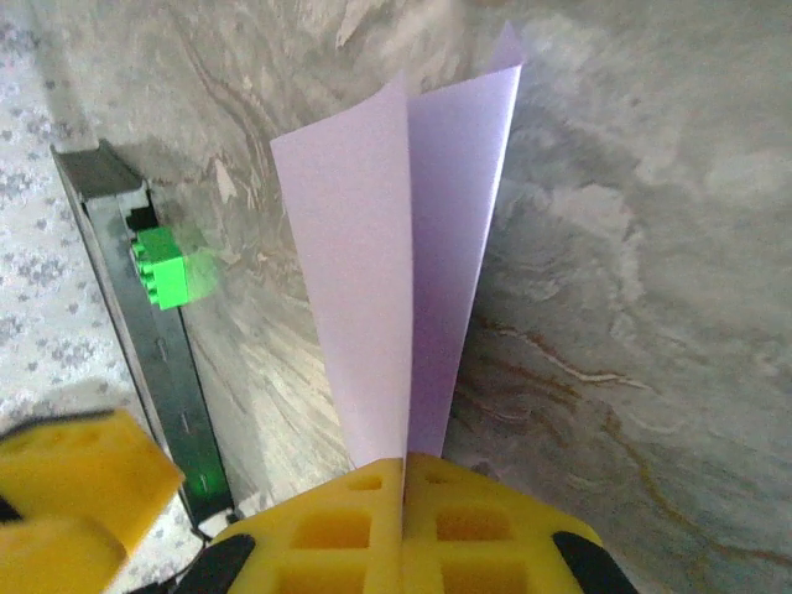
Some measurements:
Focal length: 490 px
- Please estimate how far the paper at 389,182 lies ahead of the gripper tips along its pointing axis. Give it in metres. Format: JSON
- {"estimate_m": 0.032}
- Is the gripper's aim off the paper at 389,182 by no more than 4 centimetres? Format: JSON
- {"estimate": false}
